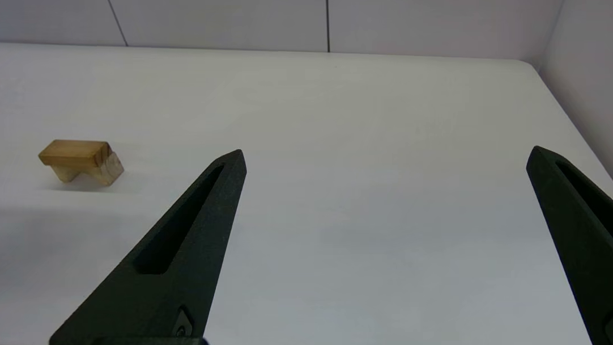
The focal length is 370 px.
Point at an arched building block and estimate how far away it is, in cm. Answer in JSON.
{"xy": [81, 162], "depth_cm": 37.9}
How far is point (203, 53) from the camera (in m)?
0.672
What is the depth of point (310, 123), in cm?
50.2
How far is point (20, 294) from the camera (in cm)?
30.2
